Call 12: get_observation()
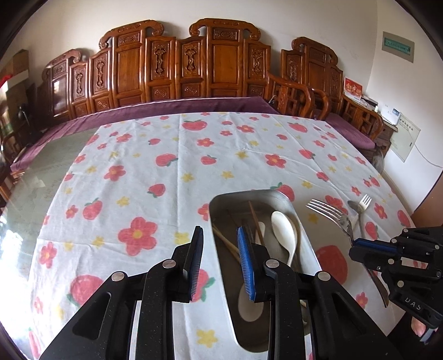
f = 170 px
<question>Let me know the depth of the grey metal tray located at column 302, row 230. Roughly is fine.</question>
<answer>206mm.</answer>
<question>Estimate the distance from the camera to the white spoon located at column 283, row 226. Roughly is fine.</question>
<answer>226mm.</answer>
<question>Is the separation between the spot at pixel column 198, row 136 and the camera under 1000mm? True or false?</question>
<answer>True.</answer>
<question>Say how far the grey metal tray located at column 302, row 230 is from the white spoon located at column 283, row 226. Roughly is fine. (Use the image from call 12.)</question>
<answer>28mm.</answer>
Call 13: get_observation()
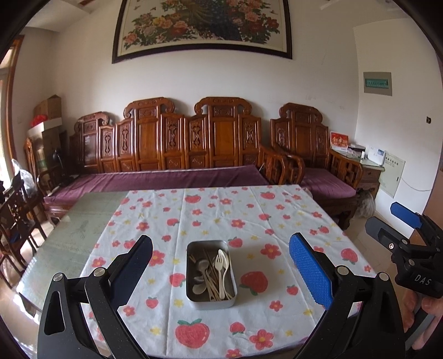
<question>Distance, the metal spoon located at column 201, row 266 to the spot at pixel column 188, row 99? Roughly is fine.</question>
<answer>1424mm.</answer>
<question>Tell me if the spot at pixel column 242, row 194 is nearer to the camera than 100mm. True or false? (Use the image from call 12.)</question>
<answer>False.</answer>
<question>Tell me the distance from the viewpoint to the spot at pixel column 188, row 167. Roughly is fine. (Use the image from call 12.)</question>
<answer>365mm.</answer>
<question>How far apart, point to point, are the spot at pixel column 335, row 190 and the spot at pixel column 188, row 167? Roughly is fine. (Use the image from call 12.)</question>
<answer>350mm.</answer>
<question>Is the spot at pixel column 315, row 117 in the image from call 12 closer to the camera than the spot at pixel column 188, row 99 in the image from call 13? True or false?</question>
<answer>True.</answer>
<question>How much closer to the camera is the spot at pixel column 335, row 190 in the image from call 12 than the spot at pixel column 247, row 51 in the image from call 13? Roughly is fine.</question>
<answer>870mm.</answer>
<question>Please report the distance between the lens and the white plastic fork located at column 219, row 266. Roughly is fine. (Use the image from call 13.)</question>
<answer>465mm.</answer>
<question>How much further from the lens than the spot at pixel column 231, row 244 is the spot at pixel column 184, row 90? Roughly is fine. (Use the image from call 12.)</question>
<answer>864mm.</answer>
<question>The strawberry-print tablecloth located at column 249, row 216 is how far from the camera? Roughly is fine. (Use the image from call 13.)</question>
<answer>709mm.</answer>
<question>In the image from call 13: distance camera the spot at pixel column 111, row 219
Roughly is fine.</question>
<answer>645mm.</answer>
